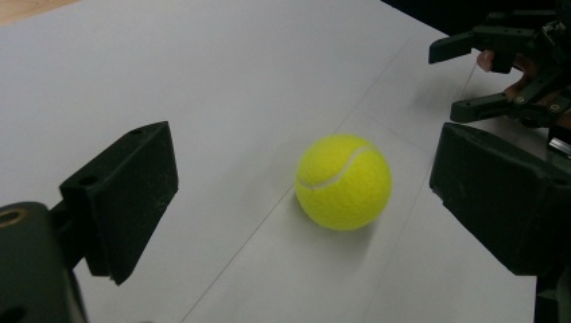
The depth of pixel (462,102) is 25.5 centimetres.
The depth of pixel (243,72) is 29.6 centimetres.
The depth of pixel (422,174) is 27.3 centimetres.
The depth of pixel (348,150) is 18.3 centimetres.
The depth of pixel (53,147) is 21.2 centimetres.
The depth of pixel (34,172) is 19.9 centimetres.
